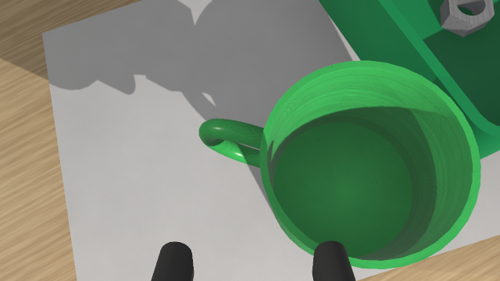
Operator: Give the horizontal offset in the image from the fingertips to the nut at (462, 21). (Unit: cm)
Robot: Right by 13 cm.
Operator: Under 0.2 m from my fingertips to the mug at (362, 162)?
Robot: Yep.
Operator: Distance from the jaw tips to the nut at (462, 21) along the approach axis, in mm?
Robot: Roughly 140 mm.
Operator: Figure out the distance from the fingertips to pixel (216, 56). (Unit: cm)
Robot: Roughly 16 cm.
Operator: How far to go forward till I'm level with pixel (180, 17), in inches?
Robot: Roughly 7 in.
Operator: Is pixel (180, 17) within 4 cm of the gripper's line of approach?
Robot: Nope.
